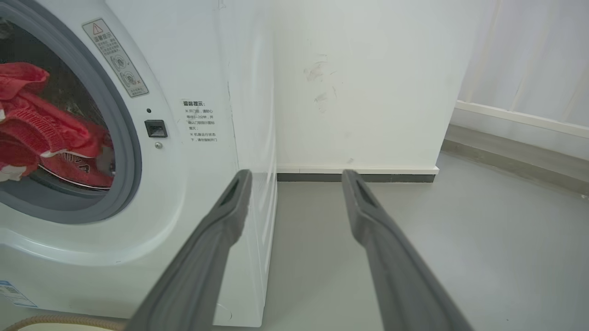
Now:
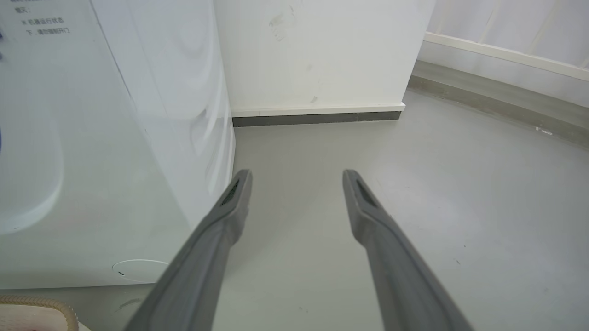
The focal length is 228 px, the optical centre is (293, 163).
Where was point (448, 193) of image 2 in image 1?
[488, 260]
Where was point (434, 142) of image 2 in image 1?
[470, 206]
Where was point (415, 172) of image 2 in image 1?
[452, 236]
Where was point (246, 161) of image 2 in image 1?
[286, 213]
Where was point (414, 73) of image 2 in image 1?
[446, 138]
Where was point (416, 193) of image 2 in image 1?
[453, 258]
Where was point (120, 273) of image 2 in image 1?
hidden
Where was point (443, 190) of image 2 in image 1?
[483, 256]
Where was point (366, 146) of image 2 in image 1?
[400, 206]
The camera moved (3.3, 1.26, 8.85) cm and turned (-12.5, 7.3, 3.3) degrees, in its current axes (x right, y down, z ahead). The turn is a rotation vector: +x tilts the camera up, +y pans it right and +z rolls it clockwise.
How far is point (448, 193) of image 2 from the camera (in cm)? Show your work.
In image 1: (488, 260)
Lens distortion: too large to triangulate
Depth ~ 67.1 cm
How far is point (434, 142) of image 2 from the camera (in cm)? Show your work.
In image 1: (470, 206)
Lens distortion: small
Without the rotation = (470, 206) rotated by (12.5, -7.3, -3.3) degrees = (426, 146)
Shift in x = 426 - 434 = -8 px, too small to triangulate
Depth ~ 85.8 cm
